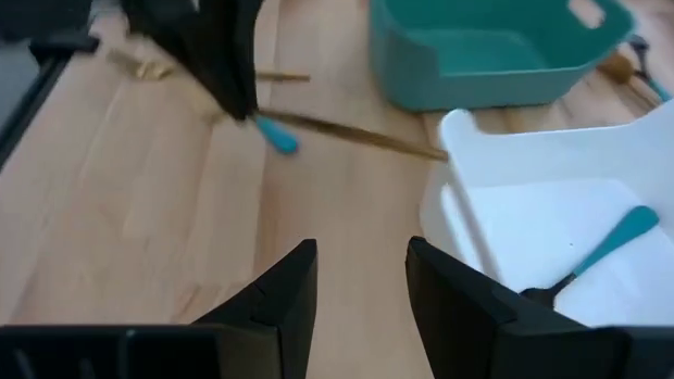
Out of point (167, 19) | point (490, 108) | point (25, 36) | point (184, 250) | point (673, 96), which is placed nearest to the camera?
point (25, 36)

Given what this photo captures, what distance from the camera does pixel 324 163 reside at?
0.28 metres

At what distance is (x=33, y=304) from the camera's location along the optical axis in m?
0.20

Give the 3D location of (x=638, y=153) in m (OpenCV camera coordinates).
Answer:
(0.223, -0.027, 0.260)

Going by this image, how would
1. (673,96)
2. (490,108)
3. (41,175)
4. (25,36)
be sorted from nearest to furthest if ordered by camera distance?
(25,36)
(41,175)
(490,108)
(673,96)

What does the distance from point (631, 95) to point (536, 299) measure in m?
0.27

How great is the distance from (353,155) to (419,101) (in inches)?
2.94

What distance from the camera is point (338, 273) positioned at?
0.23 meters

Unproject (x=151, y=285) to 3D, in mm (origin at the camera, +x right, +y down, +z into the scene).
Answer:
(-115, 59, 216)

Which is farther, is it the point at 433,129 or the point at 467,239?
the point at 433,129

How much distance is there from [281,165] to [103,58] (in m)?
0.22

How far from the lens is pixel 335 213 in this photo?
10.01 inches

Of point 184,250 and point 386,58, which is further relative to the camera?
point 386,58

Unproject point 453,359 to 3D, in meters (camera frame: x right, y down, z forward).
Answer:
(0.025, 0.037, 0.075)

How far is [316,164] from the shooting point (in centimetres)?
27.9

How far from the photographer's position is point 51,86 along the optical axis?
31.1cm

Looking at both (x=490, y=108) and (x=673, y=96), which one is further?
(x=673, y=96)

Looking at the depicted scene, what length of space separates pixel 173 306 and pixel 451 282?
18.9cm

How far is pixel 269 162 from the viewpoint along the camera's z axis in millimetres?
277

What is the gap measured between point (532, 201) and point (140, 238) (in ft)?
0.93

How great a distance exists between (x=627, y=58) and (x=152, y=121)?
45.6 cm

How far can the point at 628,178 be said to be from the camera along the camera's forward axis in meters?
0.28

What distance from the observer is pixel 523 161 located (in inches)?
9.96
